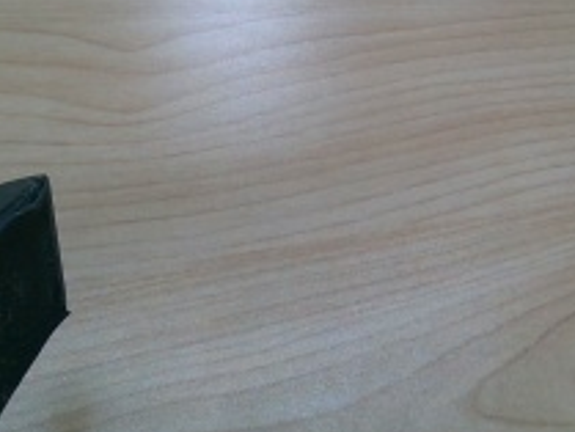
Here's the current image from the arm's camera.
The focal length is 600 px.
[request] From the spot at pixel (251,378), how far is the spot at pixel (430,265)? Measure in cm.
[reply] 5.0 centimeters
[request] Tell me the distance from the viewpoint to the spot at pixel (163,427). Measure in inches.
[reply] 4.3 inches
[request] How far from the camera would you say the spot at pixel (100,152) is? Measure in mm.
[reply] 144 millimeters
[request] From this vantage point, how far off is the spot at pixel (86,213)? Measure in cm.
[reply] 13.3 centimeters
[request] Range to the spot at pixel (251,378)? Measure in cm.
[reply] 11.7 centimeters
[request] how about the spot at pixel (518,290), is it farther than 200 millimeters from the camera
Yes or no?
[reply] no
